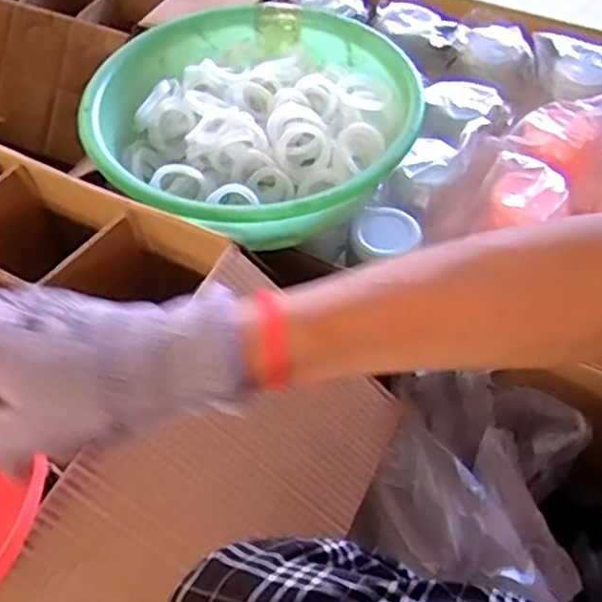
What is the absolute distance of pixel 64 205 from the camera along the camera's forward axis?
67.2 centimetres

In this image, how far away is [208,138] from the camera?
763 millimetres

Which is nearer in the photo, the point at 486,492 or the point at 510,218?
the point at 486,492

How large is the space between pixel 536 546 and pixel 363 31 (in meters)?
0.599

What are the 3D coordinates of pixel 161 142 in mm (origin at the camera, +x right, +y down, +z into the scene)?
(-159, -181, 793)

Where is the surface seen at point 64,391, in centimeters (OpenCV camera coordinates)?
(-8.8, 3.4, 25.8)

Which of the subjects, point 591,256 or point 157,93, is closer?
point 591,256

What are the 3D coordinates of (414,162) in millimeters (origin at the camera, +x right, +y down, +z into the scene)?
(139, -169, 835)

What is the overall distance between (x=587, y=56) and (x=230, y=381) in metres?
0.845

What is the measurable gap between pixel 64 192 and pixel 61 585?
364mm

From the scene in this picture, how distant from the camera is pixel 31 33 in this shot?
1.176 m

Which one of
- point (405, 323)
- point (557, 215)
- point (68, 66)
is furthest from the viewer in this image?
point (68, 66)

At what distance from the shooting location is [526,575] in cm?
58.4

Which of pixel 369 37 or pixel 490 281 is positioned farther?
pixel 369 37

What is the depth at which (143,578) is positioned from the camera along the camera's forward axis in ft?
1.580

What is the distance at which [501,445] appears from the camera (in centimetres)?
64.7

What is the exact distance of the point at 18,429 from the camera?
0.840 ft

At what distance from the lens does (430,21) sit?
1023mm

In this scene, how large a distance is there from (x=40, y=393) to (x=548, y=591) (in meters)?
0.506

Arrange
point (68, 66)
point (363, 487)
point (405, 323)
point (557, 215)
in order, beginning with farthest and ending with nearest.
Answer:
point (68, 66) > point (557, 215) > point (363, 487) > point (405, 323)

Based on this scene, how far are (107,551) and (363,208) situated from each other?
0.474 meters

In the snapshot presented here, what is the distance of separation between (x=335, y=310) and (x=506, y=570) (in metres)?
0.416

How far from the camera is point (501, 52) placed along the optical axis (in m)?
0.971
